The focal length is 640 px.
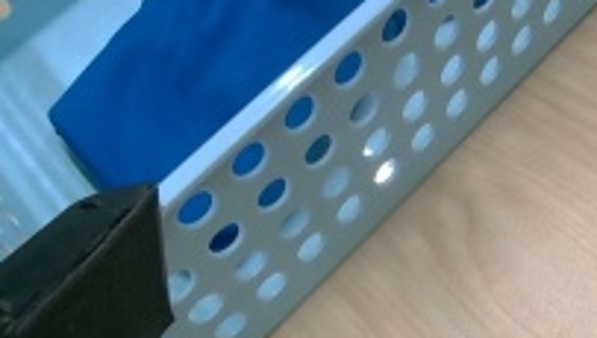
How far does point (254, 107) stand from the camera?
128 millimetres

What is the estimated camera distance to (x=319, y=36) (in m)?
0.206

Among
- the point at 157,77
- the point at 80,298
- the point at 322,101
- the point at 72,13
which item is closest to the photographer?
the point at 80,298

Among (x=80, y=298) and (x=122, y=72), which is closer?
(x=80, y=298)

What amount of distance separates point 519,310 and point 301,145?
7.9cm

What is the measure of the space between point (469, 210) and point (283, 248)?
0.202ft

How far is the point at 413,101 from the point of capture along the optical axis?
0.172 m

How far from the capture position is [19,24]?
0.295 meters

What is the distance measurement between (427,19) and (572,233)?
77mm

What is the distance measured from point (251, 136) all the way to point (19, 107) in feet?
0.603

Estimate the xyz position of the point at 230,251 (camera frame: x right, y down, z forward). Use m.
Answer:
(-0.015, 0.019, 0.153)

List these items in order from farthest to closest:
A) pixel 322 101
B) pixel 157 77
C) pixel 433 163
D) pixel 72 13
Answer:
pixel 72 13 > pixel 157 77 > pixel 433 163 > pixel 322 101

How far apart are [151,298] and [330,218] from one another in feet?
0.285

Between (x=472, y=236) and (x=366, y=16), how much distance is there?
0.280 feet

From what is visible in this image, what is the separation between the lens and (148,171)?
225mm

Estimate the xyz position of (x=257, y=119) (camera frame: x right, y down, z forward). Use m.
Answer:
(-0.008, -0.010, 0.126)

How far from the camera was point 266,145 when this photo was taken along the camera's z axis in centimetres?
13.8

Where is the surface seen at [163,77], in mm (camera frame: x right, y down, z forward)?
(-47, -32, 233)

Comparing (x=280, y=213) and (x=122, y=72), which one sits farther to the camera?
(x=122, y=72)

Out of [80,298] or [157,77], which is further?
[157,77]

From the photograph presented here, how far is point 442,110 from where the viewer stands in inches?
7.14

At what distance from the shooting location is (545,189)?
0.187 meters

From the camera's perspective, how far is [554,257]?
176mm
